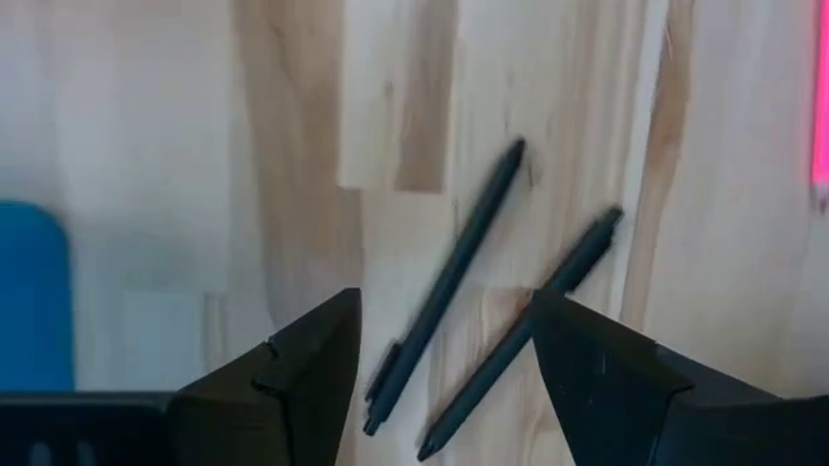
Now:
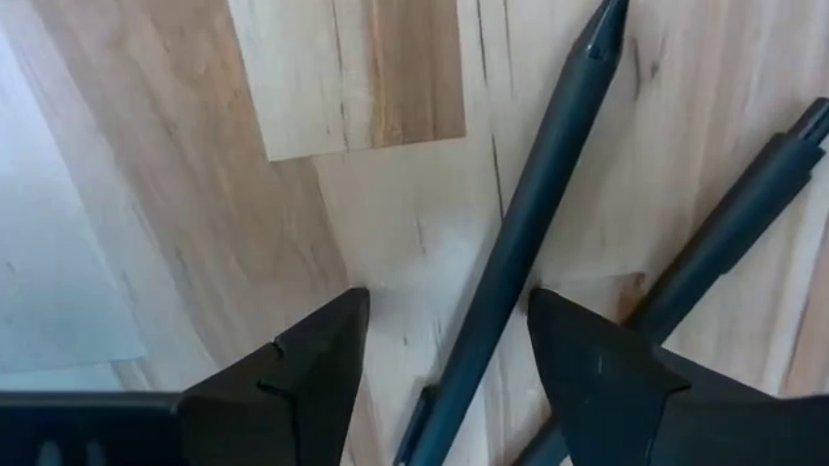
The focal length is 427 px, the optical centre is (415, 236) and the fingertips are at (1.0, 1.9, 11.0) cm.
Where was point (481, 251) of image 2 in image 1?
[441, 261]
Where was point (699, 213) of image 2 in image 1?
[560, 258]
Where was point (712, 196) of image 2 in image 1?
[567, 249]
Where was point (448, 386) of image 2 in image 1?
[407, 346]
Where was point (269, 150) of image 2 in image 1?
[340, 180]
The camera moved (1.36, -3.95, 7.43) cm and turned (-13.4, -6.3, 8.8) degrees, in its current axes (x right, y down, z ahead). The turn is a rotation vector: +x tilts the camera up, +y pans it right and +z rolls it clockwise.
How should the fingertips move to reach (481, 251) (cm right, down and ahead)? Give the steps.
In image 1: (441, 261)
Lens distortion: small
With the camera's turn undone = (441, 261) rotated by (13.4, 6.3, -8.8) degrees = (485, 152)
Disparity in y = 152 - 251 = -99 px
Pixels from centre = 152 - 236 = -84 px
Depth = (focal length * move down - pixels from centre * move ahead) / disparity = (427 * (-3.95) - (-84) * 7.43) / (-99) = (-1686.65 - (-624.12)) / (-99) = -1062.53 / (-99) = 10.7 cm
Right of the camera = (x - centre x) * depth / focal length = (481 - 415) * 10.7 / 427 = 1.7 cm
Down from the camera = (y - centre y) * depth / focal length = (251 - 236) * 10.7 / 427 = 0.4 cm
Offset = (right, down, depth) - fingertips = (1.7, 0.4, 10.7) - (1.0, 1.9, 11.0) = (0.7, -1.5, -0.3) cm
Between the fingers? maybe
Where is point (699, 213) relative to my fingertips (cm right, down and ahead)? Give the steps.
In image 1: (560, 258)
Lens distortion: small
With the camera's turn undone = (560, 258) rotated by (13.4, 6.3, -8.8) degrees = (612, 128)
Disparity in x = 612 - 699 = -87 px
Pixels from centre = 612 - 415 = 197 px
Depth = (focal length * move right - pixels from centre * move ahead) / disparity = (427 * 1.36 - 197 * 7.43) / (-87) = (580.72 - 1463.71) / (-87) = -882.99 / (-87) = 10.1 cm
Right of the camera = (x - centre x) * depth / focal length = (699 - 415) * 10.1 / 427 = 6.7 cm
Down from the camera = (y - centre y) * depth / focal length = (213 - 236) * 10.1 / 427 = -0.5 cm
Offset = (right, down, depth) - fingertips = (6.7, -0.5, 10.1) - (1.0, 1.9, 11.0) = (5.7, -2.4, -0.9) cm
Between the fingers? no
